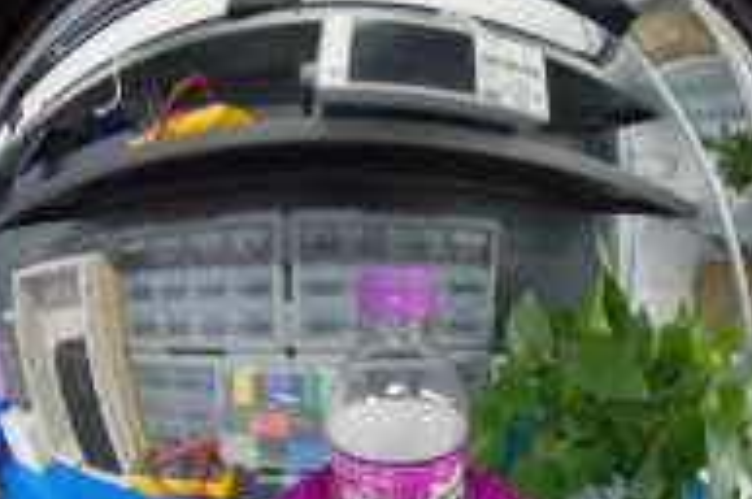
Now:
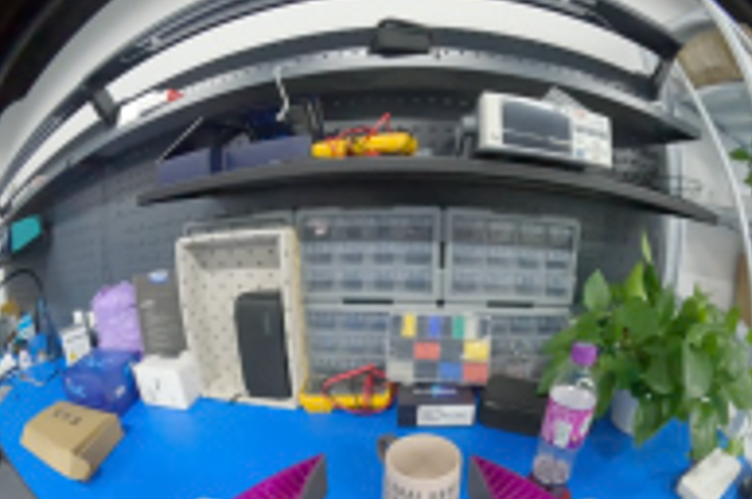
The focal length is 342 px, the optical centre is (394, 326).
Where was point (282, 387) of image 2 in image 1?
[111, 460]
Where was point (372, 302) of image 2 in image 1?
[201, 352]
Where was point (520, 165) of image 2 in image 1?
[389, 123]
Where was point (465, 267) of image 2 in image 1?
[322, 297]
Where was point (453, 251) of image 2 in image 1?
[303, 275]
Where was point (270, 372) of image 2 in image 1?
[97, 440]
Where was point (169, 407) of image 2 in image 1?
[29, 468]
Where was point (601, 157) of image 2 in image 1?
[531, 104]
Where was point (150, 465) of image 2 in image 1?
out of view
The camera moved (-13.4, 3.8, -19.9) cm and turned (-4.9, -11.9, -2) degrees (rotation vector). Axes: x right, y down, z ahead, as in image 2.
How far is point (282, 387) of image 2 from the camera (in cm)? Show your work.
In image 1: (111, 460)
Lens distortion: too large to triangulate
Depth ≈ 63.7 cm
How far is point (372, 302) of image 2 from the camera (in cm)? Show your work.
In image 1: (201, 352)
Lens distortion: too large to triangulate
Depth ≈ 66.8 cm
